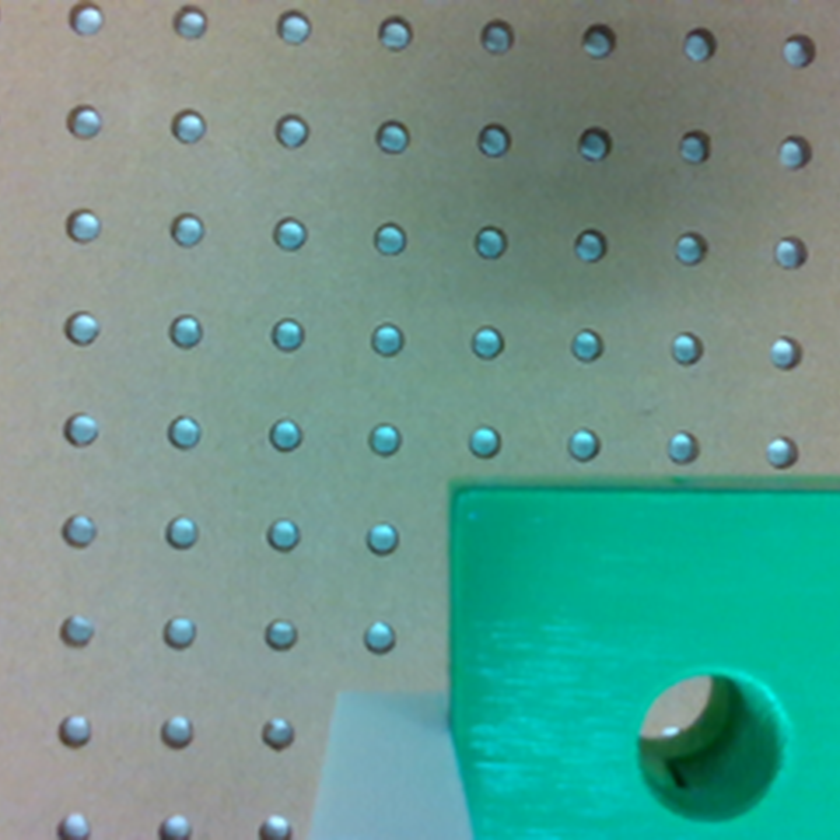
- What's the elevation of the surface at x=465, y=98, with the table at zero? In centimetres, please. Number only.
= 0.0
